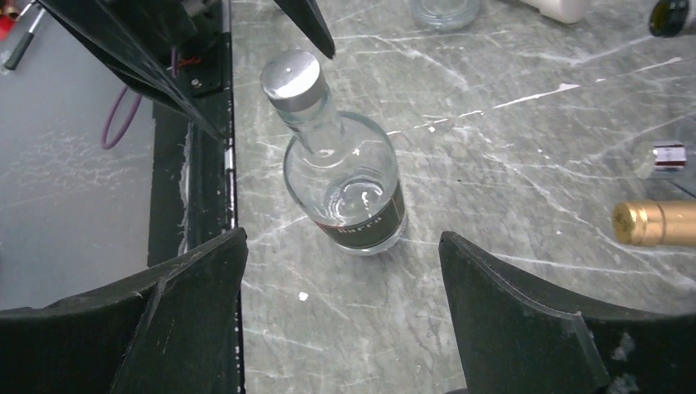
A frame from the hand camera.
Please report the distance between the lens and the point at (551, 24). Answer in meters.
0.452 m
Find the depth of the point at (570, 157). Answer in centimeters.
38.4 cm
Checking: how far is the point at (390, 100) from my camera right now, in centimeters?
45.7 cm
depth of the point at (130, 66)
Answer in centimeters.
19.1 cm
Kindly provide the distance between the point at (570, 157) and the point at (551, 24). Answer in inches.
7.5 in
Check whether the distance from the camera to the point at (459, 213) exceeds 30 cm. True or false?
true
